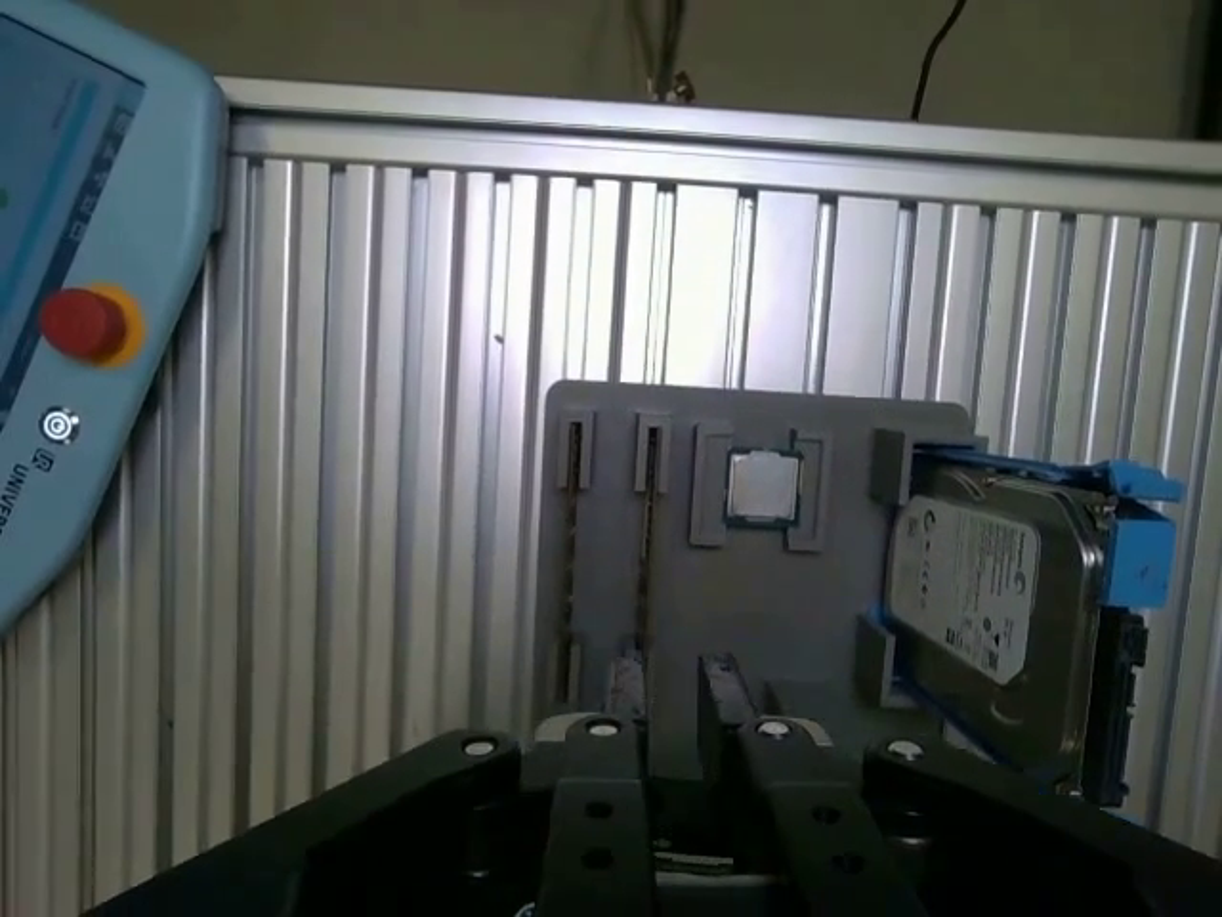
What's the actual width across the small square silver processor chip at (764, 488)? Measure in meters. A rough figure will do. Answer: 0.03 meters
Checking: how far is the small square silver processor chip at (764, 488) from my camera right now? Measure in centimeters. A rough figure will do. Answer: 36 centimeters
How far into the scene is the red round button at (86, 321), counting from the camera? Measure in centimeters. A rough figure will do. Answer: 32 centimeters
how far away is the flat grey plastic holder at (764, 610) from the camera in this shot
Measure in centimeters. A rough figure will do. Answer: 37 centimeters
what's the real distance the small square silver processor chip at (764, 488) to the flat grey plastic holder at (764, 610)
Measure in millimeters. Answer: 63 millimeters
